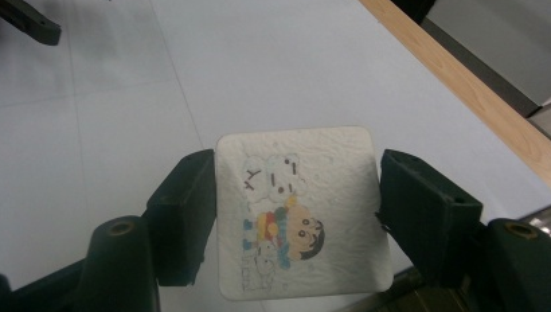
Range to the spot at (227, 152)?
About 0.090 m.

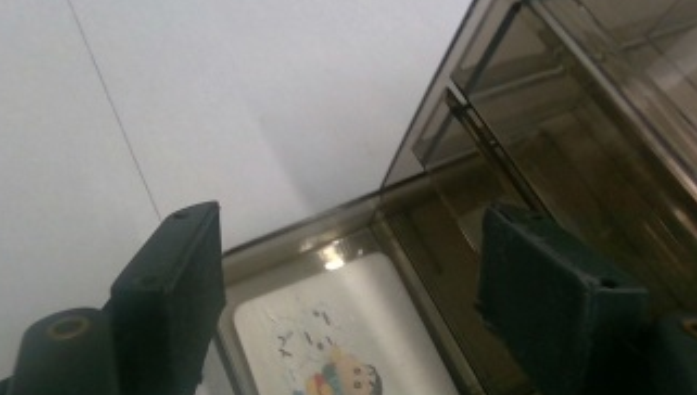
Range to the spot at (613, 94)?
About 0.092 m.

